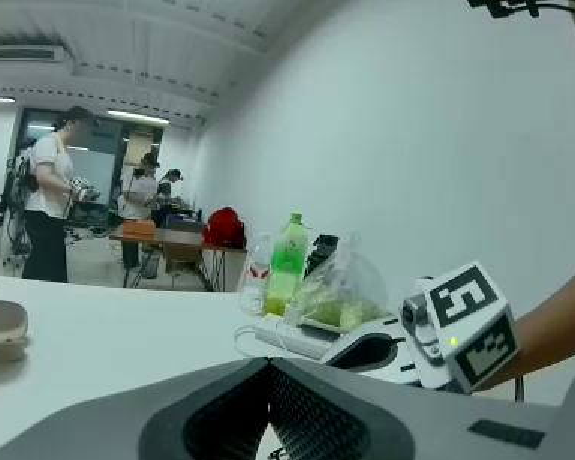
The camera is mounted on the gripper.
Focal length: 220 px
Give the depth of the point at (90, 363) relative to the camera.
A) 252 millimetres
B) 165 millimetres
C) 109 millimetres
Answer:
A)
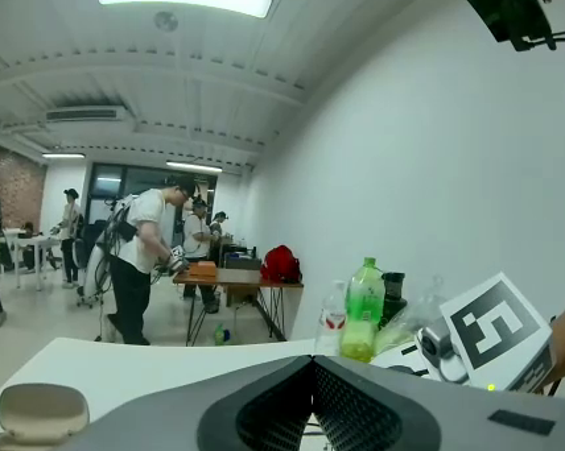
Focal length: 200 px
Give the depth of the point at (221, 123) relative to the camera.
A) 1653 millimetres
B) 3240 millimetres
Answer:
B)
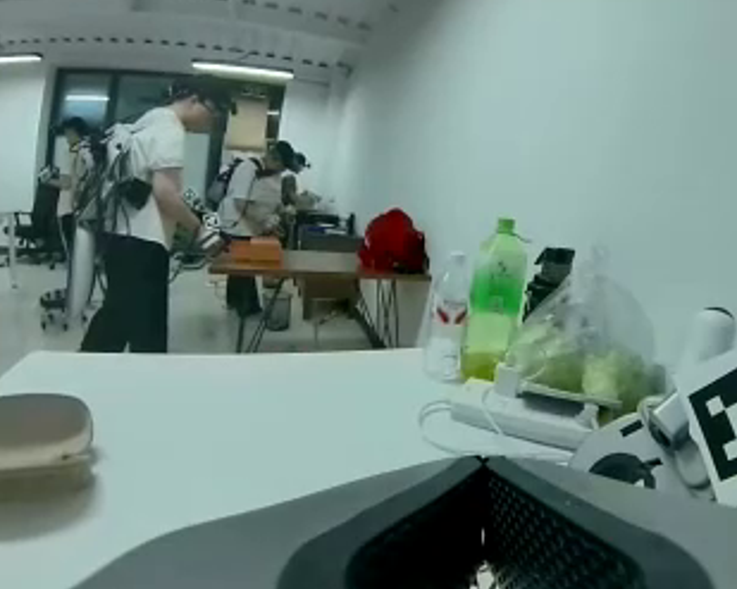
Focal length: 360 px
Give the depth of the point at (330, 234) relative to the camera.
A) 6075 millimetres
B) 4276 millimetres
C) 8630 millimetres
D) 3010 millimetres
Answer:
D)
